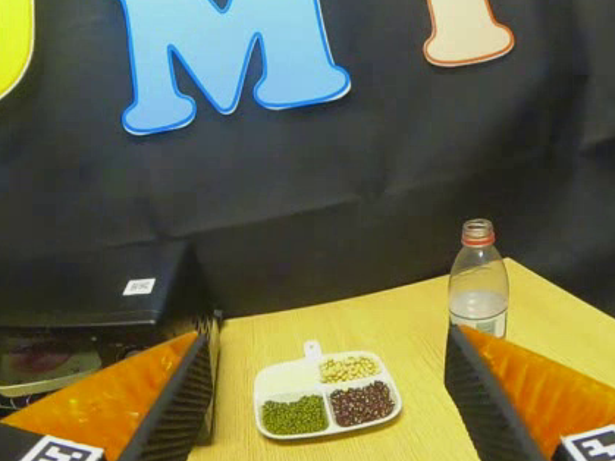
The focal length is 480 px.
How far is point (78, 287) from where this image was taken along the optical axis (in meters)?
0.57

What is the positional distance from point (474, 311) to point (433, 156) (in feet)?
1.34

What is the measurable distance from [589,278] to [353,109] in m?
0.65

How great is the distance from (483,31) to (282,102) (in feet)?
1.35

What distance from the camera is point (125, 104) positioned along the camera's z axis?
27.70 inches

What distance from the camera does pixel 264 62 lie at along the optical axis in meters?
0.72

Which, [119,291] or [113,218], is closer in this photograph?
[119,291]

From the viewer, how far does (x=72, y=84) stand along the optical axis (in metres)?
0.68

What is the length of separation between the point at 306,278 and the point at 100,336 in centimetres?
44.0

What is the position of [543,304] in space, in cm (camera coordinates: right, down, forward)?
(37.3, 15.0, 68.4)

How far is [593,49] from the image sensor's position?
772mm

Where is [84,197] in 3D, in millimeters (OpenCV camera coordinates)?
(-377, -50, 733)

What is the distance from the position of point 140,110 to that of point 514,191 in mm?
708

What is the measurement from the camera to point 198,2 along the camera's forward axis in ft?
2.22

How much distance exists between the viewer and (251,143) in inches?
29.82

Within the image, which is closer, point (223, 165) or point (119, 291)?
point (119, 291)

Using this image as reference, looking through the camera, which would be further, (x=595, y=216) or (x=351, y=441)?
(x=595, y=216)

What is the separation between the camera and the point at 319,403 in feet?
1.87

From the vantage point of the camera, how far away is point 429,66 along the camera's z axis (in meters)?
0.77

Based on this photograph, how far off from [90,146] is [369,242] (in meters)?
0.52

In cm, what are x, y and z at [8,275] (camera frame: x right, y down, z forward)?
(-46.5, 10.3, 63.2)
